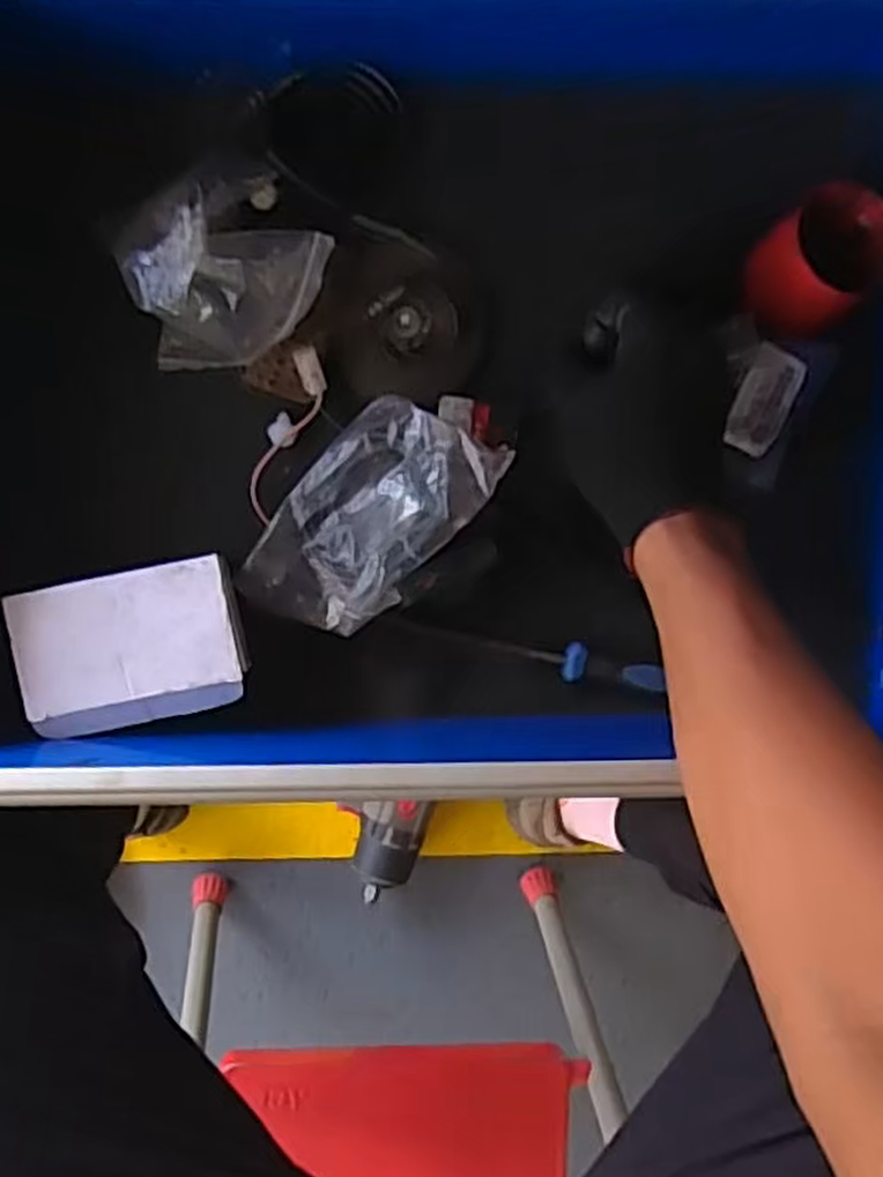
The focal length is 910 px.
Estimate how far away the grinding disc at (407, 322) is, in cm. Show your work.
Edges: (407, 238), (407, 399)
Actual size ≈ 9.6 cm
Size in the image = 399 - 238 = 161 px
Distance from the camera = focal length · actual size / size in the image = 910 · 9.6 / 161 = 54.3 cm
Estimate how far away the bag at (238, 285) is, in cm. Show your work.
Edges: (115, 253), (331, 253)
Actual size ≈ 11.9 cm
Size in the image = 331 - 115 = 216 px
Distance from the camera = focal length · actual size / size in the image = 910 · 11.9 / 216 = 50.1 cm
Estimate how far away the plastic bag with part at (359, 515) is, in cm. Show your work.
Edges: (465, 401), (279, 616)
Actual size ≈ 16.5 cm
Size in the image = √((465 - 279)² + (616 - 401)²) = 284 px
Distance from the camera = focal length · actual size / size in the image = 910 · 16.5 / 284 = 52.9 cm
